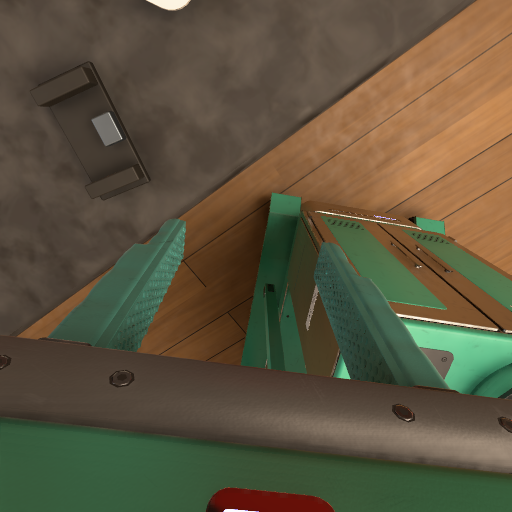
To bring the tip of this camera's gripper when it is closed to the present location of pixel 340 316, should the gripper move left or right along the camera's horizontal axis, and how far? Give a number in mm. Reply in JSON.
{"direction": "right", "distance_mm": 40}

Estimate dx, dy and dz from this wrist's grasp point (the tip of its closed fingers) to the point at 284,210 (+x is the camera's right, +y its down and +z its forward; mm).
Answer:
(86, -130, 805)

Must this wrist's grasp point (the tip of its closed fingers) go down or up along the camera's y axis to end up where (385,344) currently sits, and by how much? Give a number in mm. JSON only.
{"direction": "down", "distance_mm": 33}

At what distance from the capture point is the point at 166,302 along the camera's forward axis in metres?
1.285

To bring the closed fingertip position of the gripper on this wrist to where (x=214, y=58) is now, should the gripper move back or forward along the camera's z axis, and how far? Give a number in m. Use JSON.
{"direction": "forward", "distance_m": 0.146}

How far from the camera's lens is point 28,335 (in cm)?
134.0

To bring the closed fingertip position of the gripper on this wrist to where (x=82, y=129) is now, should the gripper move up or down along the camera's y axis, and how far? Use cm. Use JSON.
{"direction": "up", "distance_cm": 13.2}

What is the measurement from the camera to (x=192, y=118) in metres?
0.375

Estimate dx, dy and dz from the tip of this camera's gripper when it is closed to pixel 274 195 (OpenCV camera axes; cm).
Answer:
(5.8, -17.6, 81.9)

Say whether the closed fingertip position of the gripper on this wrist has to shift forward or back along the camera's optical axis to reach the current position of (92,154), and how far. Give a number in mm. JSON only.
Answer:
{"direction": "forward", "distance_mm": 172}

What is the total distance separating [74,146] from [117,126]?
5.9 centimetres

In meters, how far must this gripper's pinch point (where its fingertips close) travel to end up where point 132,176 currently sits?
0.220

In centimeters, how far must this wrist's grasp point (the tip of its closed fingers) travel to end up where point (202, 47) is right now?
25.7

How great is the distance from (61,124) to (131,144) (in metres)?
0.074

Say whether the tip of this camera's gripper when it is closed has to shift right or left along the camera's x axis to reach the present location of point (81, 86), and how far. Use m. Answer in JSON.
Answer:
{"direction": "left", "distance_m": 0.167}

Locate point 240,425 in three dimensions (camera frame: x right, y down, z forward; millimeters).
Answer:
(-3, 31, 63)

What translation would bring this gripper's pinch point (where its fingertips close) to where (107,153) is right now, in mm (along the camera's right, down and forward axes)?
(-161, -109, 171)

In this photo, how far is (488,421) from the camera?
0.075m

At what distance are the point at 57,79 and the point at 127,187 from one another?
11.9 centimetres

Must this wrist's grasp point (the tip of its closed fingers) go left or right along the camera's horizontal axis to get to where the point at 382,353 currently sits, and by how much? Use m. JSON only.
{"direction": "right", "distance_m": 0.043}
